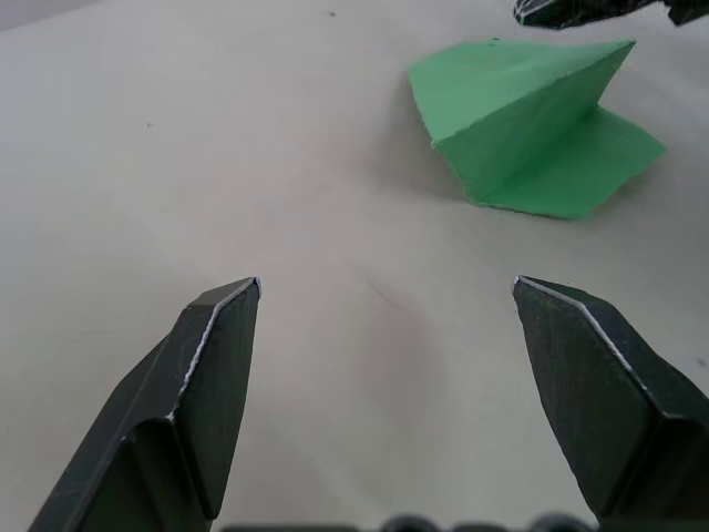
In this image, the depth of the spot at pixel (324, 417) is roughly five inches.
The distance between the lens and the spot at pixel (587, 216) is seven inches.
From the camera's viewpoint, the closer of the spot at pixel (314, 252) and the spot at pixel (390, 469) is the spot at pixel (390, 469).
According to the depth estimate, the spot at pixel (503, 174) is seven inches from the camera.
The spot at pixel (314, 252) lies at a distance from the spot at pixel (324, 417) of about two inches.
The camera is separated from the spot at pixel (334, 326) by six inches.
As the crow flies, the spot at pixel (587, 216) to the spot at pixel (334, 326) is five inches.
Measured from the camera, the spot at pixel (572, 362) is three inches away.
